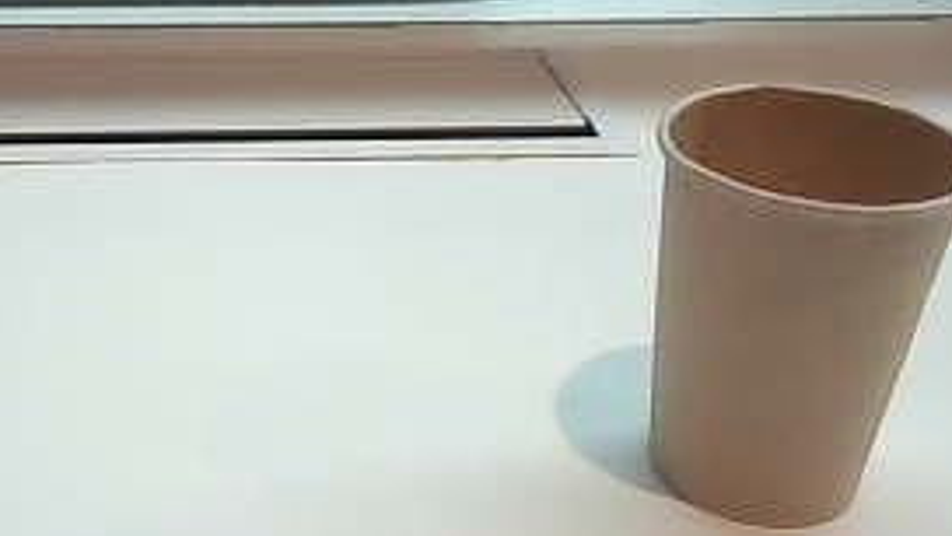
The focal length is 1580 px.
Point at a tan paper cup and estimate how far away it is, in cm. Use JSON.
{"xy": [799, 303], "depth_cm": 36.2}
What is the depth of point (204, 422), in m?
0.435
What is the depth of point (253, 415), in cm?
43.9
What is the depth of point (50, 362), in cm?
46.2
